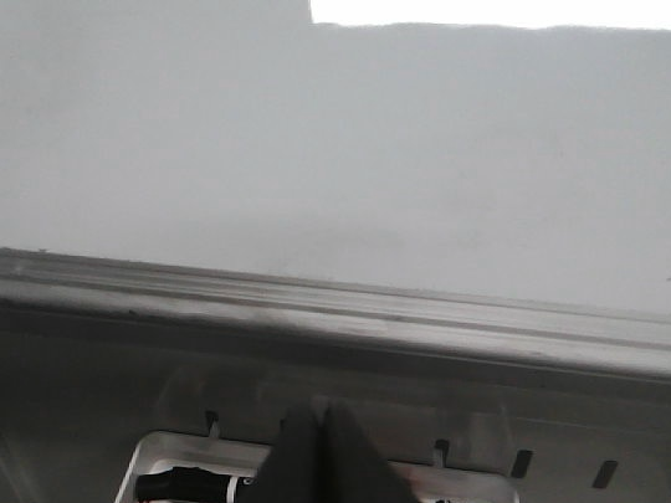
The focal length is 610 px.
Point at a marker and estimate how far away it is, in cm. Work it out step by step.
Location: (195, 484)
Endpoints: (193, 502), (195, 467)
Apparent size = sqrt((195 - 193)**2 + (502 - 467)**2) = 35 px
Real size ~ 1.7 cm
Depth = focal length * real size / apparent size = 610 * 1.7 / 35 = 29.6 cm
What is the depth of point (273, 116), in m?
0.21
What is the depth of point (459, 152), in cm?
20.1
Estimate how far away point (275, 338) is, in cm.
20.3
